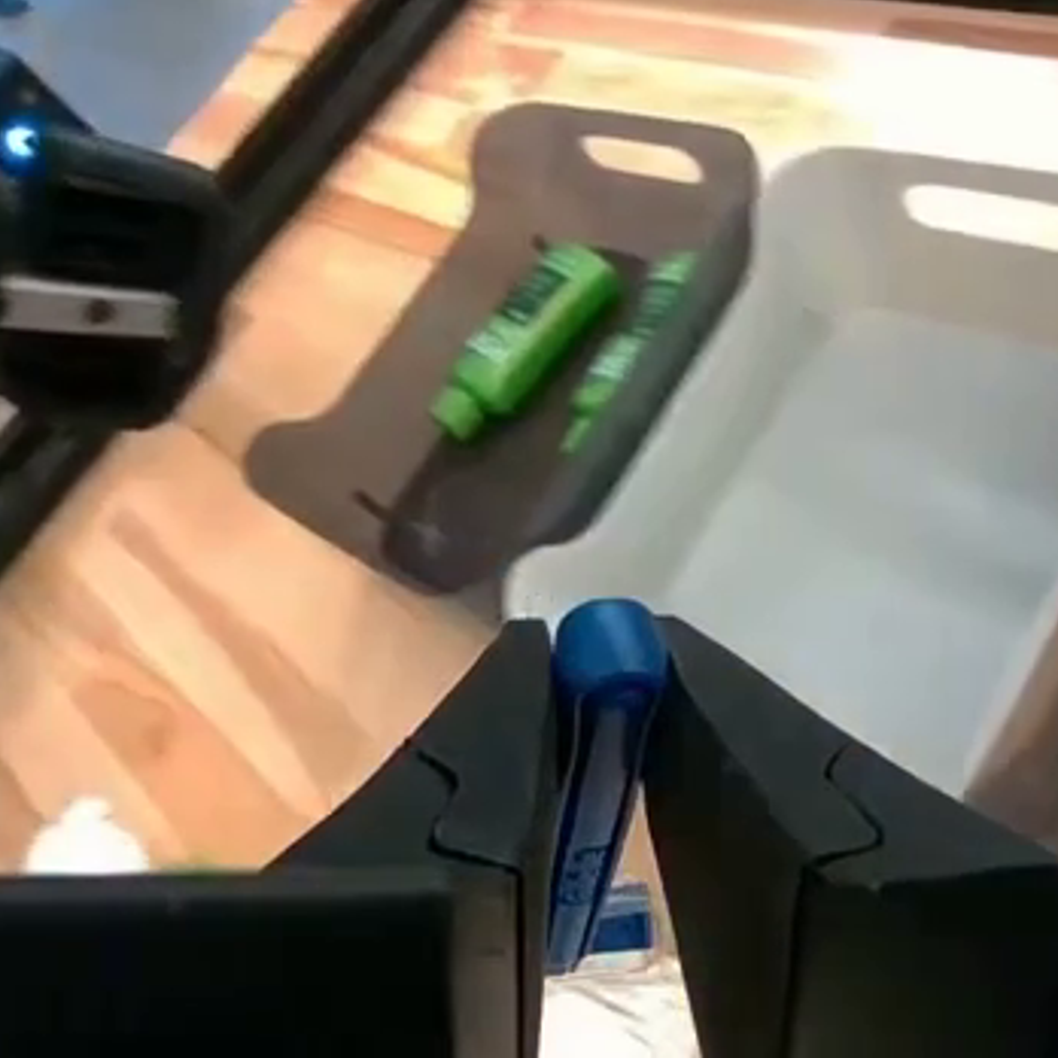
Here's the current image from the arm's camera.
(1) If the lens is focused on the green bottle at (563, 296), should I tell the photographer to turn the focus nearer or farther to sharpen the blue razor stick at (609, 649)?
Solution: nearer
(2) A gripper starting at the camera moves straight at a fixed speed. Which of the green bottle at (563, 296) or the blue razor stick at (609, 649) takes less time to reach?
Solution: the blue razor stick
